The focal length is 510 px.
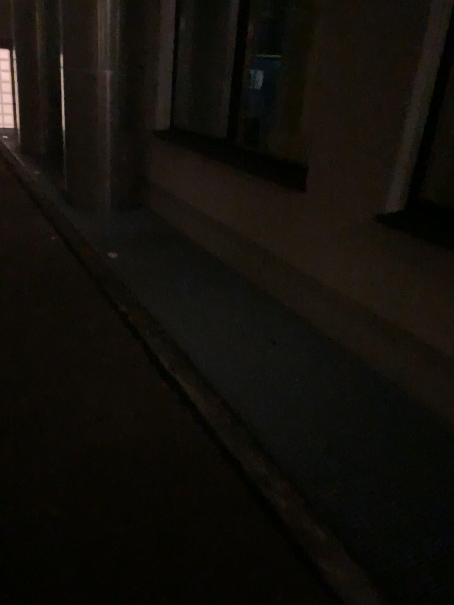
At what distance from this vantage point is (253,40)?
3.99m

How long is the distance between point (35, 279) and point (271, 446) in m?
2.25

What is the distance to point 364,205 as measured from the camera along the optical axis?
109 inches

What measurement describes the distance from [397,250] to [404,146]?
1.69ft

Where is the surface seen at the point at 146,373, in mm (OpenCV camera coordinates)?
(-406, 396, 2582)

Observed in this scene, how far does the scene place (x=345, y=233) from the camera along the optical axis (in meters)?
2.93

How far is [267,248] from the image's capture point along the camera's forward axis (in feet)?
11.9

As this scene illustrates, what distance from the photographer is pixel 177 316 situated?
316 cm

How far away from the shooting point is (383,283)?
270 cm

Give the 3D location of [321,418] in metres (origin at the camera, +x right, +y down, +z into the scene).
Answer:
(0.44, 0.57, 2.34)

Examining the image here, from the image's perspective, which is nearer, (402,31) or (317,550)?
(317,550)

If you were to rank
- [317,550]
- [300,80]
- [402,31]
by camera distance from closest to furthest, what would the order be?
[317,550] → [402,31] → [300,80]

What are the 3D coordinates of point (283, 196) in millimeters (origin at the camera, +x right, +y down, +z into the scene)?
(389, -674, 3420)

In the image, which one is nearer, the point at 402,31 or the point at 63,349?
the point at 402,31

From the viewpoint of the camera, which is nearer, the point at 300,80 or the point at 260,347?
the point at 260,347

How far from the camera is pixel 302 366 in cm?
276

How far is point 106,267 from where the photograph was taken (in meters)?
3.82

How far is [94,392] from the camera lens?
240 cm

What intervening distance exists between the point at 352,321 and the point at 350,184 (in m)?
0.78

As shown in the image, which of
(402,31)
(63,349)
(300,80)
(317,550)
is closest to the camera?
(317,550)

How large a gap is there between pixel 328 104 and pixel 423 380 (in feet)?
5.38

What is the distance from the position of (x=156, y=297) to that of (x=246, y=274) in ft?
2.75

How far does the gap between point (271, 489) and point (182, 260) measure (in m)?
2.51
